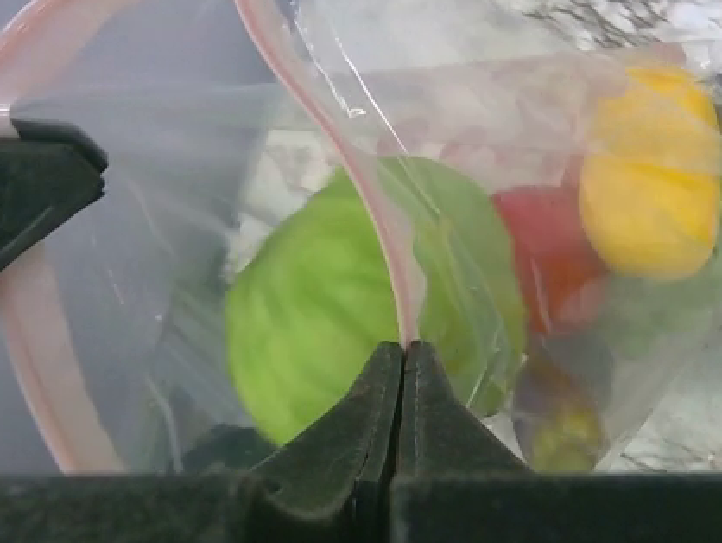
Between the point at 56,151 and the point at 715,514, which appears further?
the point at 56,151

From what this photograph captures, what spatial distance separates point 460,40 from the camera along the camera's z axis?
49.3cm

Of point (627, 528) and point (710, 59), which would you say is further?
point (710, 59)

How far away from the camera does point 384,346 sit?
13.9 centimetres

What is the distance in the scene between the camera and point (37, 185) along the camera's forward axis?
16.3 cm

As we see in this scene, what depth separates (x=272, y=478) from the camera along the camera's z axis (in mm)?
78

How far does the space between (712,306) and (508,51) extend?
225 mm

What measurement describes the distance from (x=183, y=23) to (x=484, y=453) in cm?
60.7

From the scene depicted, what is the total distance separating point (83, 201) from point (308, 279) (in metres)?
0.070

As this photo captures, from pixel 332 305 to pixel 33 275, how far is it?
7.9 centimetres

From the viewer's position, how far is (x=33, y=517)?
0.116 ft

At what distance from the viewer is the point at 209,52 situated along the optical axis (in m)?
0.640

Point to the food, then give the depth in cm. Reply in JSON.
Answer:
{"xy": [311, 308], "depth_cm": 21.0}

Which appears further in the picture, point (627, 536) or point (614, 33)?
point (614, 33)

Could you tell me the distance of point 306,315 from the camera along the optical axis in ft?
0.692

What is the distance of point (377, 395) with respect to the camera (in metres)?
0.110

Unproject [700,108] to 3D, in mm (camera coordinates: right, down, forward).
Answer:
(161, -78, 305)

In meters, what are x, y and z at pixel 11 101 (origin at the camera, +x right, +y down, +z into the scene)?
(-0.082, -0.040, 0.167)

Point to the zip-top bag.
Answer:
(451, 92)
